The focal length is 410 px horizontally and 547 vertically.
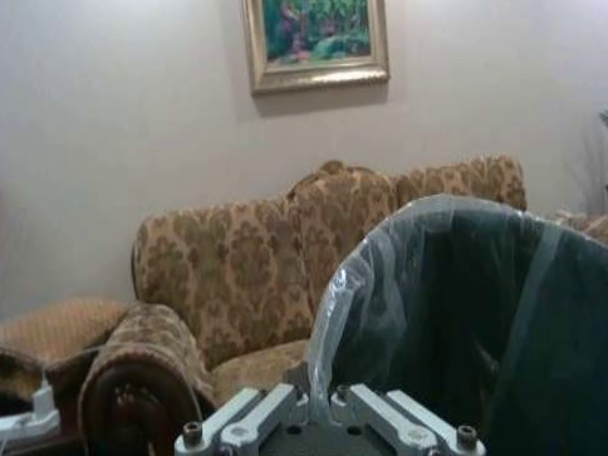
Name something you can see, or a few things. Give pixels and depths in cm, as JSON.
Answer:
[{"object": "trash bin", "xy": [540, 367], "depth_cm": 29.3}, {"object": "patterned sofa", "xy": [251, 270], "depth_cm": 182.0}, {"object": "framed painting", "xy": [314, 8], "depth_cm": 224.0}]

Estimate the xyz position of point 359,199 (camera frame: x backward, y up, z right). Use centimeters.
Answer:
(-201.9, 10.6, 27.2)

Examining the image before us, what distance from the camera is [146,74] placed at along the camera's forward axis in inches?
79.20

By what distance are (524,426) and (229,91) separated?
2.016 m

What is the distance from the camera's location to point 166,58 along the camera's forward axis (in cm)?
203.9

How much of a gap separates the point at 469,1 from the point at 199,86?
166.7 centimetres

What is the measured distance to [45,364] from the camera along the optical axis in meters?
1.344

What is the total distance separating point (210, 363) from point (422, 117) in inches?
63.50

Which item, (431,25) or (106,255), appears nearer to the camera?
(106,255)

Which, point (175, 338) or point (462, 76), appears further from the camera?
point (462, 76)

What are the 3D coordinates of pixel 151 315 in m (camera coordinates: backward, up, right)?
(-1.533, -0.251, -0.582)

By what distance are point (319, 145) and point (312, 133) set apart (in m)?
0.062

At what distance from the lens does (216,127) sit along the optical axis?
210.9cm

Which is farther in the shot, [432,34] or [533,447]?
[432,34]

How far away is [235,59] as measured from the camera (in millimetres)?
2137

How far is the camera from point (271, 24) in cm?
217.6

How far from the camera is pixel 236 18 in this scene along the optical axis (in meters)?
2.137

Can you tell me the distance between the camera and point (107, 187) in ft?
6.419
